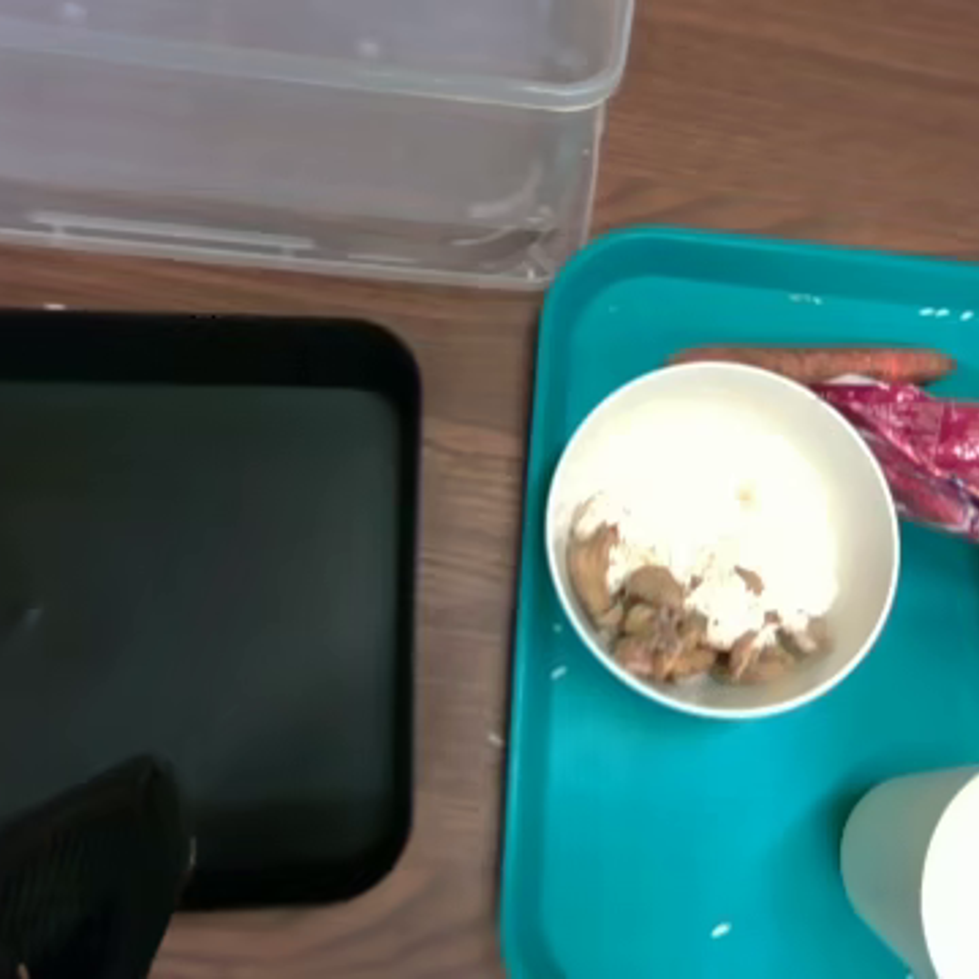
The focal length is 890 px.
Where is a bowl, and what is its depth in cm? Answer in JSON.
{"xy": [722, 403], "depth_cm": 31.5}
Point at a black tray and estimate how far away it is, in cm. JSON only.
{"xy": [80, 504], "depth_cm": 31.1}
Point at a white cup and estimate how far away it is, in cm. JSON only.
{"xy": [931, 847], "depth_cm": 23.7}
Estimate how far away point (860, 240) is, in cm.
38.9
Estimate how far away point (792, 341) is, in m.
0.367
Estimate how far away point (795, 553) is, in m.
0.320
